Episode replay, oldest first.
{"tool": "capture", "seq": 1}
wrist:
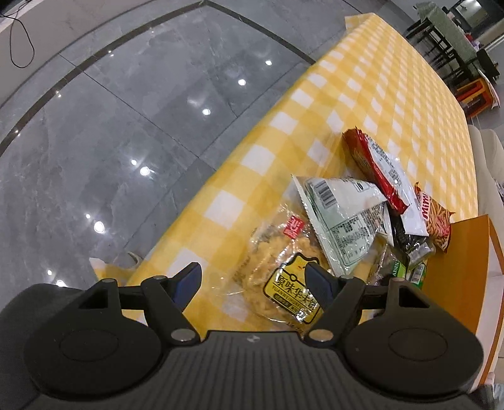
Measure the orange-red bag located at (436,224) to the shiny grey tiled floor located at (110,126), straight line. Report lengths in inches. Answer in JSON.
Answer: {"estimate_in": 31.7}
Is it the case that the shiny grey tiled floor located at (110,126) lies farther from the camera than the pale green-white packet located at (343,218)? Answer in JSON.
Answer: {"estimate": true}
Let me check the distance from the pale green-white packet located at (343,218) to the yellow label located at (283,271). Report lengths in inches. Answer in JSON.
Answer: {"estimate_in": 2.8}
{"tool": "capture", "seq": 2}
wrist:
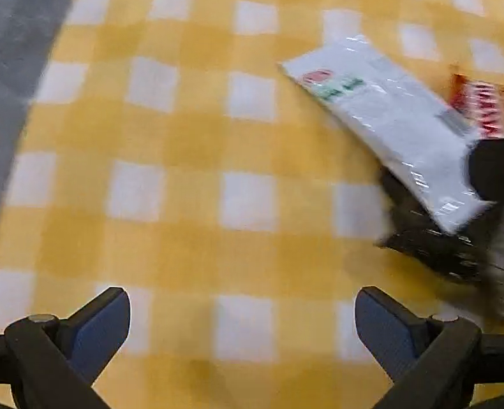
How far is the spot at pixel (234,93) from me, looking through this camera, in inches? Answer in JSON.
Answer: {"estimate_in": 9.8}
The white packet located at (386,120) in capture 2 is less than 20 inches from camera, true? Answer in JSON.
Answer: {"estimate": true}
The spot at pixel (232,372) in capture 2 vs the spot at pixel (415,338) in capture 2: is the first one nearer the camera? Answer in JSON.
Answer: {"estimate": false}
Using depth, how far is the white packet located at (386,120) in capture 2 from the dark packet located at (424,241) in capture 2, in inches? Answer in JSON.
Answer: {"estimate_in": 2.6}
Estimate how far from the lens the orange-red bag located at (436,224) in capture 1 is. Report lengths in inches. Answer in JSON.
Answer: {"estimate_in": 10.3}
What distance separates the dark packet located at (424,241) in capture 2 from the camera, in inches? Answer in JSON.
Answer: {"estimate_in": 8.0}
